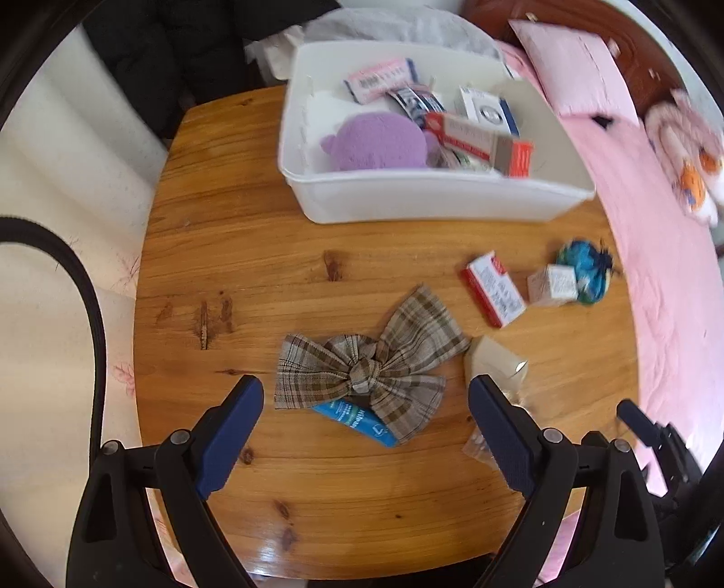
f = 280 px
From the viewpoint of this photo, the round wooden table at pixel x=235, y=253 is 0.27 m away.
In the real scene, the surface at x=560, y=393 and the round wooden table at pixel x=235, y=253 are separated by 0.39 m, point to point.
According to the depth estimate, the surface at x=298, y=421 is 0.24 m from the camera.
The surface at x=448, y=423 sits 0.25 m from the camera.
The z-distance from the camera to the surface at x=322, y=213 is 0.25 m.
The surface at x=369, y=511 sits 0.23 m from the camera.
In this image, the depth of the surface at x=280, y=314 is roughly 0.27 m.
